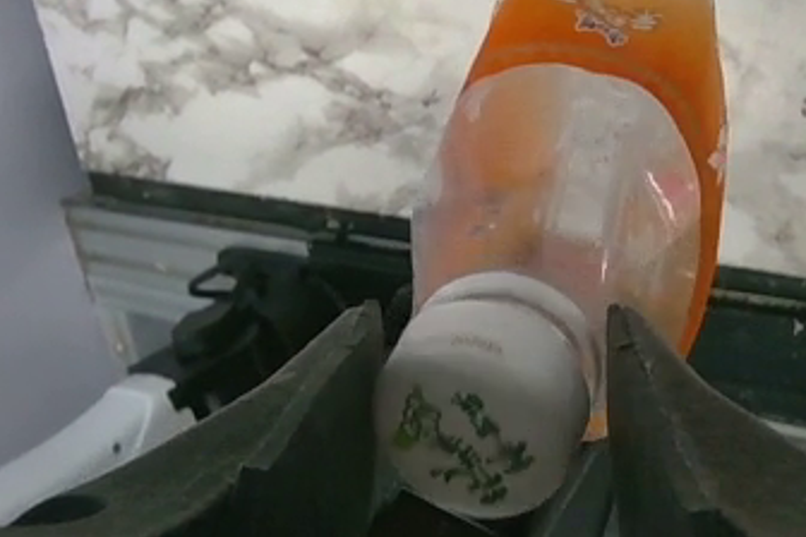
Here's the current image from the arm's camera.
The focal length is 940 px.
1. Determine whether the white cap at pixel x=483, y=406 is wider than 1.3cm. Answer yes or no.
Yes
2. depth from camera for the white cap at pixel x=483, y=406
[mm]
126
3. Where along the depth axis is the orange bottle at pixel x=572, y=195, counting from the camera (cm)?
15.5
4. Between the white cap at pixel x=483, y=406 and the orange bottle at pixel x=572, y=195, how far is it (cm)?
4.3
